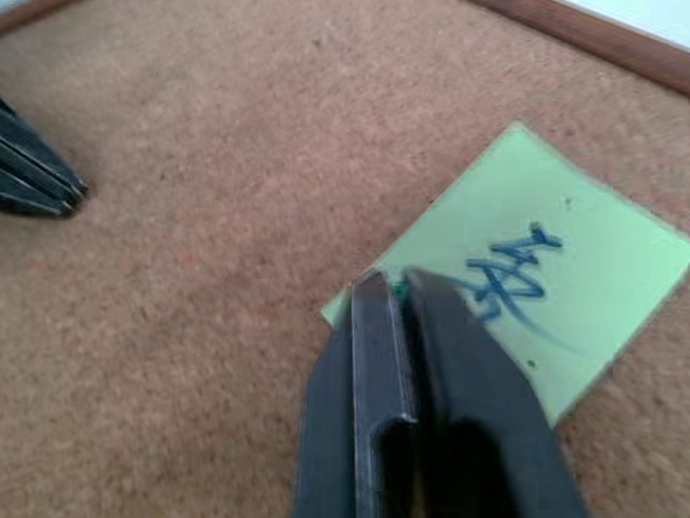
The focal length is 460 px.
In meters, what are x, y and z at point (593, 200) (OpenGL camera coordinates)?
(0.063, 0.015, -0.116)

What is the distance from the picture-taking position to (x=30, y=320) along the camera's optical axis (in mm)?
117

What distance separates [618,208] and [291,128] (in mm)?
97

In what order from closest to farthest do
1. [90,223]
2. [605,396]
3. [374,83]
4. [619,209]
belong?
[605,396] → [619,209] → [90,223] → [374,83]

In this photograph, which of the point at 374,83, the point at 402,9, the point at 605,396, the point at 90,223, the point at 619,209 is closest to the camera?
the point at 605,396

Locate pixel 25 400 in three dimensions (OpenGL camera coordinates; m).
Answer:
(-0.074, -0.033, -0.104)

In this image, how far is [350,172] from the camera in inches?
5.29

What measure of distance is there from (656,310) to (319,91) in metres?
0.119

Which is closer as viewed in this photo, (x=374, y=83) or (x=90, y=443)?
(x=90, y=443)

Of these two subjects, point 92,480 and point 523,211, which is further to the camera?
point 523,211

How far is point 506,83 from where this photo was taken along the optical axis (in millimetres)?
150

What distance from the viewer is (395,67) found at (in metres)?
0.160

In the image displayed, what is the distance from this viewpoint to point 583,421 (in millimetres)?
89

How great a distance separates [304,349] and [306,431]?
4.3 cm

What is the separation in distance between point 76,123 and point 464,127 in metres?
0.135

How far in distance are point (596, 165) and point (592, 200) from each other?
1.6cm

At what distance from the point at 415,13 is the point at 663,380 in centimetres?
15.4

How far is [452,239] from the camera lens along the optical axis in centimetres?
11.6

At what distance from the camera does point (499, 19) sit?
171mm

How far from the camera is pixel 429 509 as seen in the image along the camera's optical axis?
0.066 m

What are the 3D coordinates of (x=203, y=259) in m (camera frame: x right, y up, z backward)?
(-0.038, 0.000, -0.122)

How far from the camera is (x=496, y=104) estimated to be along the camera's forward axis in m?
0.144
